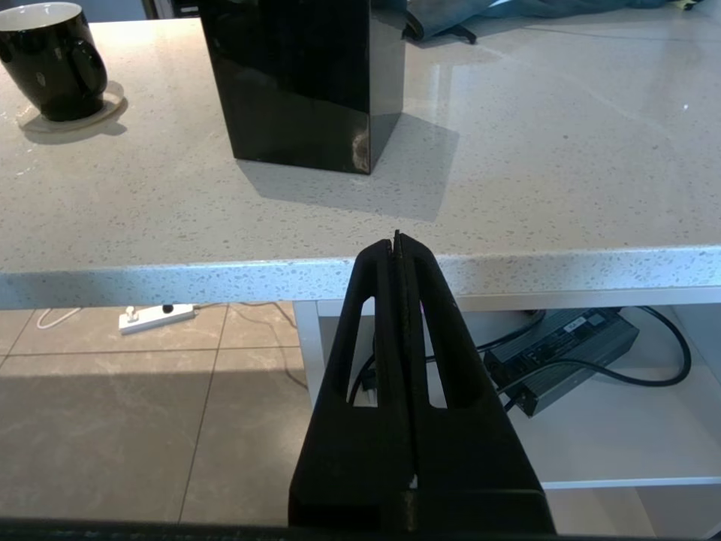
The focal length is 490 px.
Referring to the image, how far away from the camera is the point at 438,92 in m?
0.50

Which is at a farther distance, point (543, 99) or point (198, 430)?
point (198, 430)

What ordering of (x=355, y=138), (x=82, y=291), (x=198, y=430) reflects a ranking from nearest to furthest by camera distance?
(x=82, y=291)
(x=355, y=138)
(x=198, y=430)

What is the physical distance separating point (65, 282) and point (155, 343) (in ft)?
3.48

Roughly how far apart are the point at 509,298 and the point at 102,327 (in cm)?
131.7

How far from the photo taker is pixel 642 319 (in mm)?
730

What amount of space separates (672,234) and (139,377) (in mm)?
1221

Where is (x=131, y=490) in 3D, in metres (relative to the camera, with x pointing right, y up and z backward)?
(-0.488, -0.469, -1.031)

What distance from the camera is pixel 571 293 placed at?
33.1 centimetres

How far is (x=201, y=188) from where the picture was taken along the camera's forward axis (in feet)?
1.26

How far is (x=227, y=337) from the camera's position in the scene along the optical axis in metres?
1.30

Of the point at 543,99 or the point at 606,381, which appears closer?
the point at 543,99

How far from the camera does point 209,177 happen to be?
0.40 metres

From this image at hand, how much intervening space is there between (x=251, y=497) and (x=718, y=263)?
952 mm

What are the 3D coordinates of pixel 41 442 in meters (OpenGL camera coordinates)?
(-0.742, -0.401, -1.120)

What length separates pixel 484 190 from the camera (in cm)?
36.6

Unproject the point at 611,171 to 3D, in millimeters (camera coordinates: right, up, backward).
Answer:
(196, 77, -381)

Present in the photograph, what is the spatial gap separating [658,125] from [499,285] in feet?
0.81

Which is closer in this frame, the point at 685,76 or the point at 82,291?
the point at 82,291

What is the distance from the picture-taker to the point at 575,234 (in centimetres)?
32.5

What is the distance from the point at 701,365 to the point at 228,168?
674 millimetres

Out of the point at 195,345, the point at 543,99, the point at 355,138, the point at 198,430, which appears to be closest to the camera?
the point at 355,138

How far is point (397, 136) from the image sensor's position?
1.423 feet
